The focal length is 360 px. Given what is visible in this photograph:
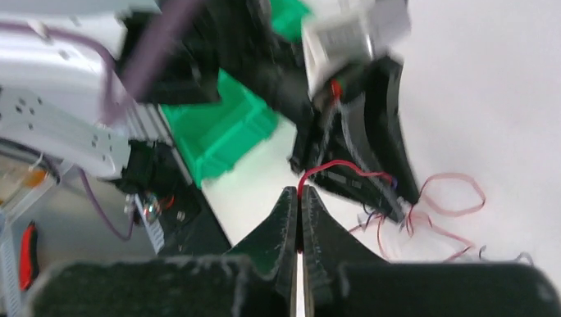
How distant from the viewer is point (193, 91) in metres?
0.30

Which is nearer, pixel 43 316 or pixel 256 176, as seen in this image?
pixel 43 316

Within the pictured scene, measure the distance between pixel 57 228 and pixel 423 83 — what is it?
0.82m

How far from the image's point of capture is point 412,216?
0.48 m

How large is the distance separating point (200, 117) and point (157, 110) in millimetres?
185

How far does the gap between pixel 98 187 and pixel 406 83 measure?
0.67m

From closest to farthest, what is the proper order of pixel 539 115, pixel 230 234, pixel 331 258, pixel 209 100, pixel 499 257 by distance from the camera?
pixel 331 258 → pixel 209 100 → pixel 499 257 → pixel 539 115 → pixel 230 234

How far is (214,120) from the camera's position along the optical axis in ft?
2.27

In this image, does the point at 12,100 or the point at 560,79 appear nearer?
the point at 12,100

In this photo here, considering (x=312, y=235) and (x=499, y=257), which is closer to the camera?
(x=312, y=235)

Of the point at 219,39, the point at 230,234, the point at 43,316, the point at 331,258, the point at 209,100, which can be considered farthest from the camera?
the point at 230,234

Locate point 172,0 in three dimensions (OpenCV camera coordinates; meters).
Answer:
(-0.072, -0.106, 0.237)

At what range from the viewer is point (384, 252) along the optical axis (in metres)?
0.48

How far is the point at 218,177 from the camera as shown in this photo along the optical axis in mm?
652

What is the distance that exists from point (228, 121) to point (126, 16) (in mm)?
388

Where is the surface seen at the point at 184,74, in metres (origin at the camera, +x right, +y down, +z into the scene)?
(-0.077, -0.069, 0.291)

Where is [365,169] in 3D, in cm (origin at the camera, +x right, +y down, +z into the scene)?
(6.4, 0.8, 26.4)

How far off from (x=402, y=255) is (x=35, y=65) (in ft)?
1.49

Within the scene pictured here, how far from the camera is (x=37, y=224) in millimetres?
856

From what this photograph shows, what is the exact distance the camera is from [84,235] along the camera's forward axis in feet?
2.52

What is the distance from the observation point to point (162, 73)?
293mm

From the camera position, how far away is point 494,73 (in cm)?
49.6

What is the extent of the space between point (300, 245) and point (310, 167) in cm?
19.5
